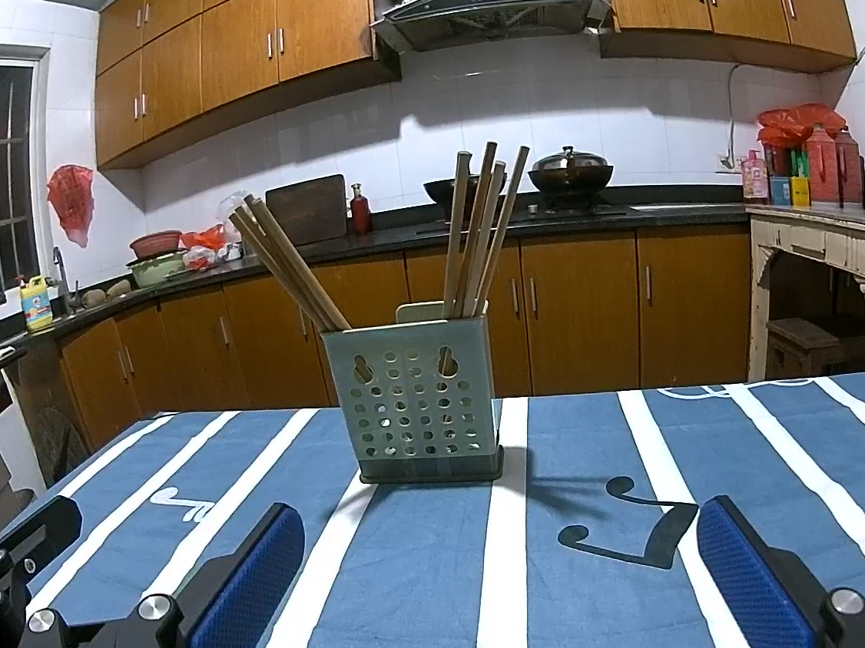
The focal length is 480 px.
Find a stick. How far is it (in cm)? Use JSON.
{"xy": [521, 158], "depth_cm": 31.2}
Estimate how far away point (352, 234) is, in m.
2.029
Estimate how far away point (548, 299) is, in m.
1.557
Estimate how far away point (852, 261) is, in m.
0.822
